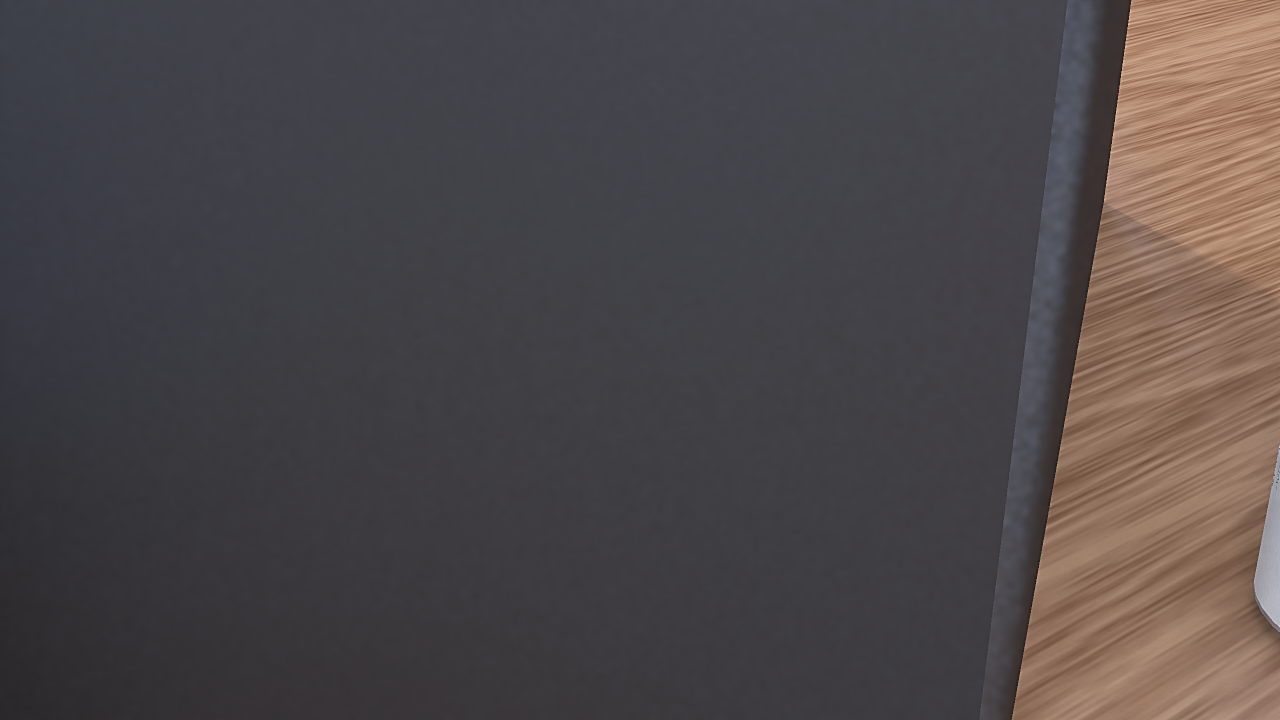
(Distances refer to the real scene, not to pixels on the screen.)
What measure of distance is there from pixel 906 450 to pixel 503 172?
42 mm

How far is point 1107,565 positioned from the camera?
340mm

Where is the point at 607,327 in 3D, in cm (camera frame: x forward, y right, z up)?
(15.7, -0.3, 0.3)

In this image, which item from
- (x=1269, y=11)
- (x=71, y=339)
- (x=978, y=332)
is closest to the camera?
(x=978, y=332)

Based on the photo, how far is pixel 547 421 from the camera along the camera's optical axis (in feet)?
0.533

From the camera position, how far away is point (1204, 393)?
16.35 inches

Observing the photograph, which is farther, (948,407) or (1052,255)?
(1052,255)

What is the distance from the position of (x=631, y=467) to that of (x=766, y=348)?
1.8 centimetres

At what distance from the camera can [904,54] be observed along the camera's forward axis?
0.141 m

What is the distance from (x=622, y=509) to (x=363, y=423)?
0.026 metres

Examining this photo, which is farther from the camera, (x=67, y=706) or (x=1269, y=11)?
(x=1269, y=11)

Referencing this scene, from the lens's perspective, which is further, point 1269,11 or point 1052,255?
point 1269,11

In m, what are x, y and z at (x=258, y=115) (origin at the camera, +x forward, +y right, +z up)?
(0.159, -0.034, 0.022)

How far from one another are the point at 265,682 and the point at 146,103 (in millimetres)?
61

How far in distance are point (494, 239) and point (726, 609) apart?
1.58 inches

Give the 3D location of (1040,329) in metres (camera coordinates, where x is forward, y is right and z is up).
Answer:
(0.176, 0.039, 0.003)

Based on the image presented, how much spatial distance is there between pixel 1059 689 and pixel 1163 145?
13.62 inches

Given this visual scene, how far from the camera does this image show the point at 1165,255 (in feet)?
1.648

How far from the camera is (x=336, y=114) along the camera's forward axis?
15.7cm

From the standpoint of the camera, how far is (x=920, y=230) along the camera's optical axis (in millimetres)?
146

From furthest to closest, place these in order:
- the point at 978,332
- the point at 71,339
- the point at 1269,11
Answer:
the point at 1269,11, the point at 71,339, the point at 978,332

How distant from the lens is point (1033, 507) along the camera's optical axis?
0.242 metres

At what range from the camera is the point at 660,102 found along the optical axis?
0.148 m
